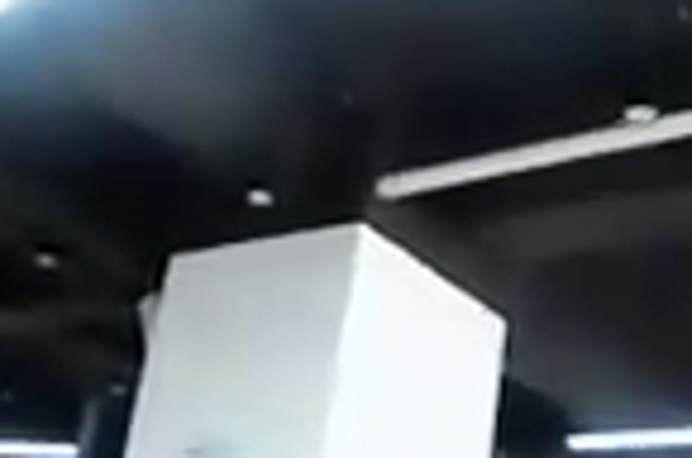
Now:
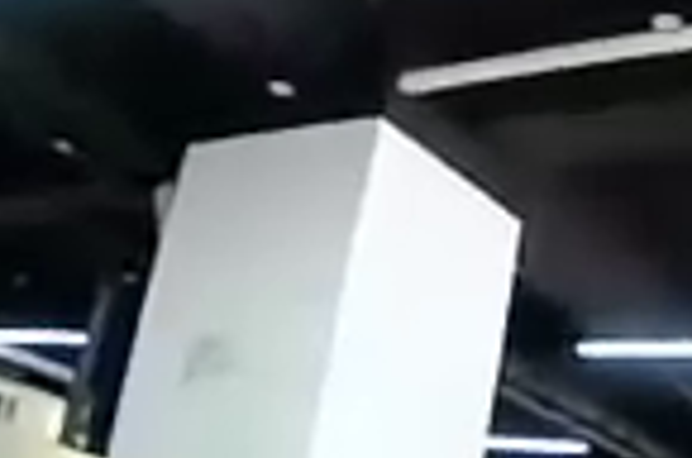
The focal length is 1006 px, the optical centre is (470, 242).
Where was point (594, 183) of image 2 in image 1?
[576, 277]
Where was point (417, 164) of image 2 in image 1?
[399, 267]
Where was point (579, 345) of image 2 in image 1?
[569, 439]
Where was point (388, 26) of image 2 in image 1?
[367, 130]
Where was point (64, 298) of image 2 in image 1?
[51, 410]
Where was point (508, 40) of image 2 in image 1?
[485, 140]
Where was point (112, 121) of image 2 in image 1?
[94, 234]
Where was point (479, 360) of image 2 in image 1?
[470, 457]
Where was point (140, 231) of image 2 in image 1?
[126, 342]
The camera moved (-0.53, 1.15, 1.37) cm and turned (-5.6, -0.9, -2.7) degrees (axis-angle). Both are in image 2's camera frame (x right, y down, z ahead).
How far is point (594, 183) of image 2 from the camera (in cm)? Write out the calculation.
Same point in image 1: (576, 277)
Lens distortion: small
With the camera's turn undone = (576, 277) rotated by (5.6, 0.9, 2.7) degrees = (593, 184)
Shift in x = 593 − 594 = -1 px, too small to triangulate
Depth by eye ≈ 426.8 cm
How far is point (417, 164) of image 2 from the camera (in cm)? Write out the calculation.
Same point in image 1: (399, 267)
Lens distortion: small
With the camera's turn undone = (399, 267) rotated by (5.6, 0.9, 2.7) degrees = (416, 166)
Shift in y = 166 − 164 = 2 px, too small to triangulate
Depth by eye ≈ 378.3 cm
